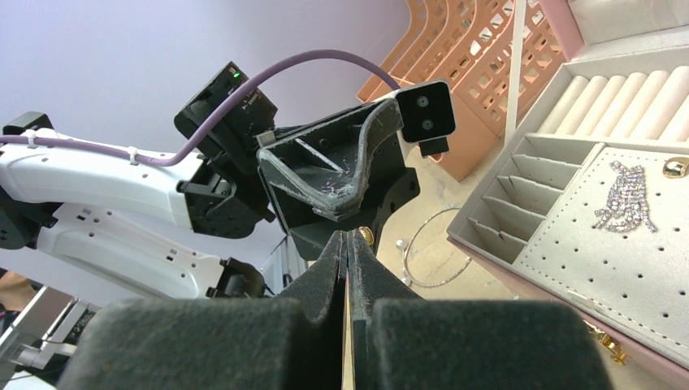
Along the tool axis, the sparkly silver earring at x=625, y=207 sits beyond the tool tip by 3.2 cm.
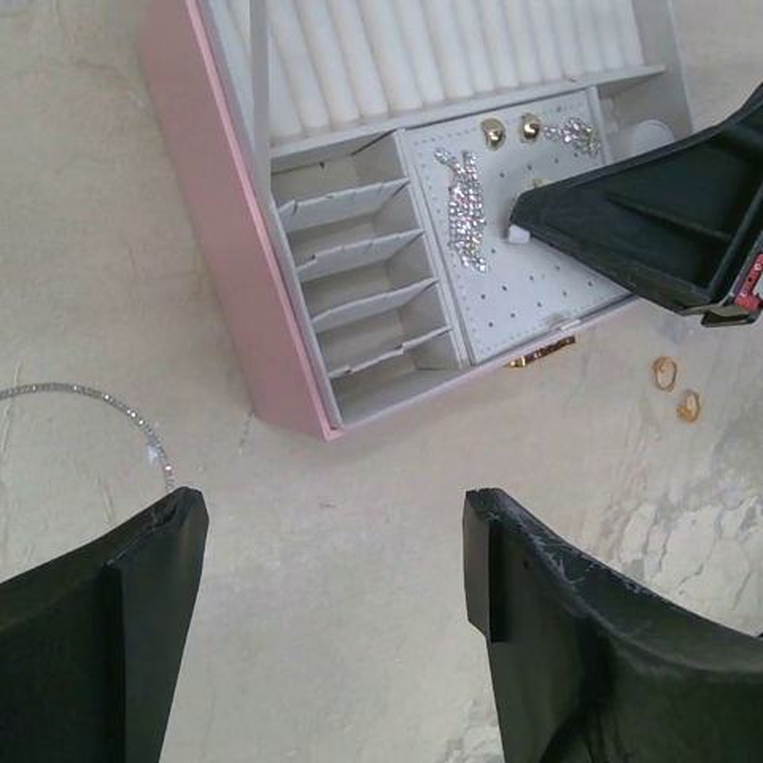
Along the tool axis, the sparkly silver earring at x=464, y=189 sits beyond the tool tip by 16.2 cm.
